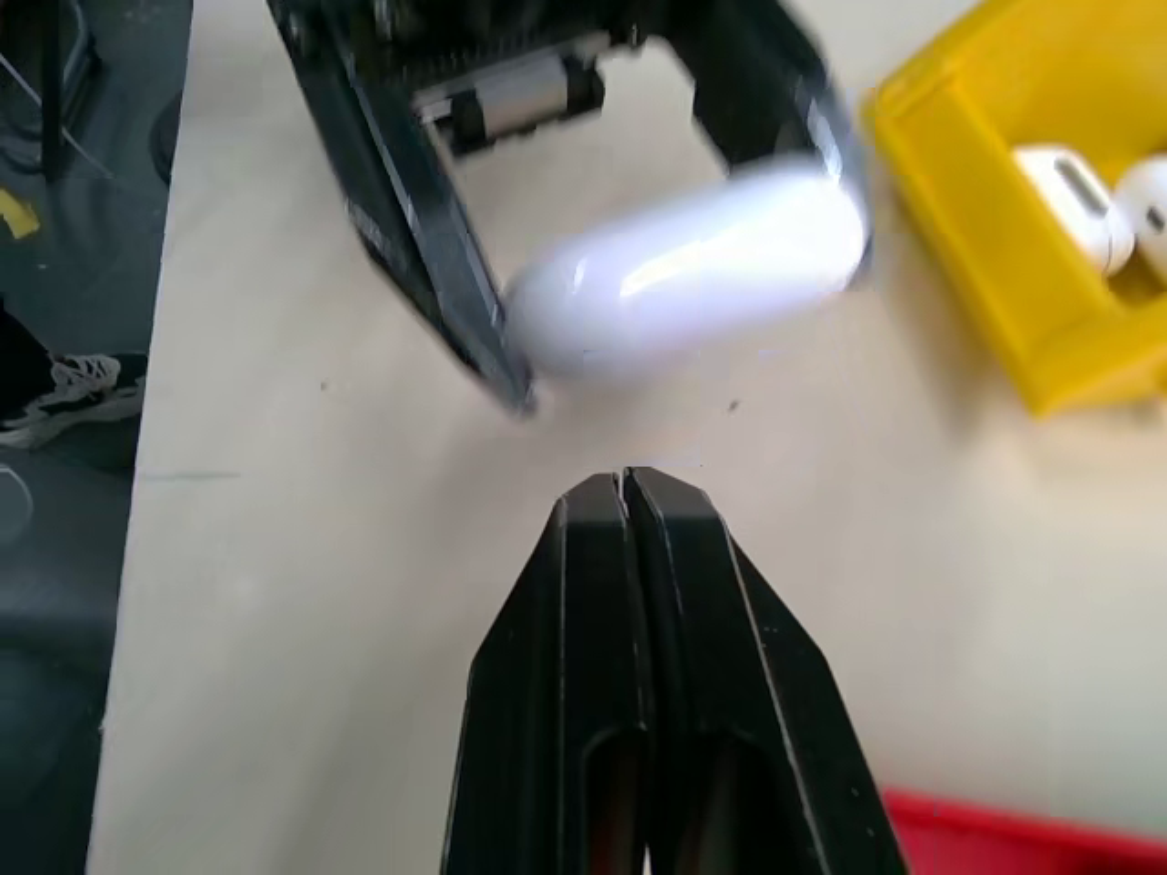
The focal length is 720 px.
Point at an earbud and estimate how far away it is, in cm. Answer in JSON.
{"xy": [1067, 183], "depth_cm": 22.3}
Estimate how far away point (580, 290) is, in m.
0.092
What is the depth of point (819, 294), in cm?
10.1
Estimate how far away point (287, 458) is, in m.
0.193
